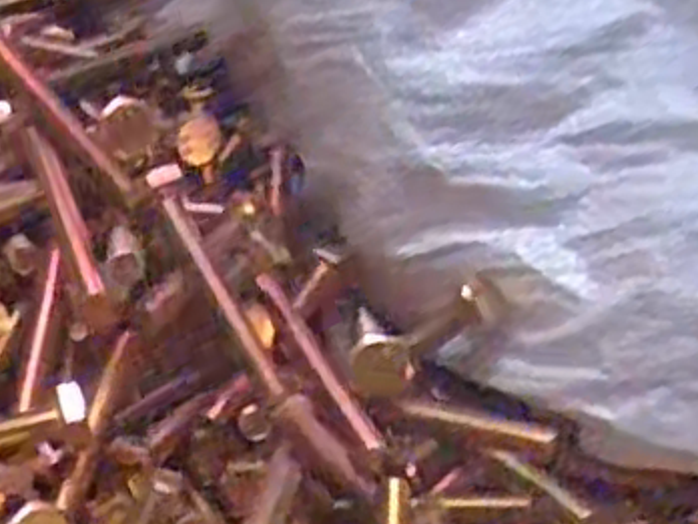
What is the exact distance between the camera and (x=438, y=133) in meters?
0.27

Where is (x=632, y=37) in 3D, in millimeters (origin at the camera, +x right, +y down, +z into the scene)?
(61, -49, 280)

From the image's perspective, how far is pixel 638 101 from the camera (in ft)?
0.90

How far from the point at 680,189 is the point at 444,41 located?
0.06m

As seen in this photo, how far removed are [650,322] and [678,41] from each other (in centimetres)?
6.3

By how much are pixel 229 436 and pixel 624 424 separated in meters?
0.08

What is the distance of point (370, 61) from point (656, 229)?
0.236ft

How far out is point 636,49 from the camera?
28.0cm

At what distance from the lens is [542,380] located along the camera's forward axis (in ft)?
0.89

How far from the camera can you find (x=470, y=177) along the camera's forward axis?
274mm

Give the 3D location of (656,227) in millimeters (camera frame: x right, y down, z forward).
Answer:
(63, -6, 261)

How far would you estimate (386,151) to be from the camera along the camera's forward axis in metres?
0.27

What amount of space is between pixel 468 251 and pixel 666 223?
0.04 meters

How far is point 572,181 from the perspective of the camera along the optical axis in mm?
276

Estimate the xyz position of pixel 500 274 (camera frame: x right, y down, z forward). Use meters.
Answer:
(0.034, 0.003, 0.280)

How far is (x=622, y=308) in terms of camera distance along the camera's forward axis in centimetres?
25.9

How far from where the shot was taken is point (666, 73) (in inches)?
10.80
